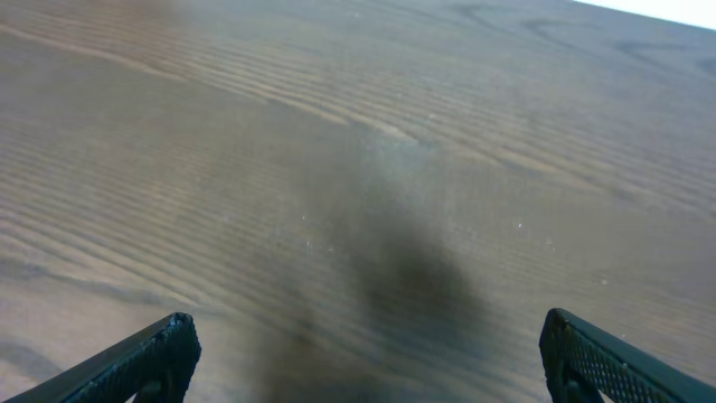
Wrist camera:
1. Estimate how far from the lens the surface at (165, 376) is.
8.3 cm
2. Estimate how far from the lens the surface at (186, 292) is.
21.9 cm
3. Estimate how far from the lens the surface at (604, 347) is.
7.3 cm
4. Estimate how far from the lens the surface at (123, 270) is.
22.4 cm
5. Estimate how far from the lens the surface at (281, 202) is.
26.3 cm
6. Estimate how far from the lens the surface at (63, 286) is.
21.6 cm
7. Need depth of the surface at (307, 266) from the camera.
23.5 cm
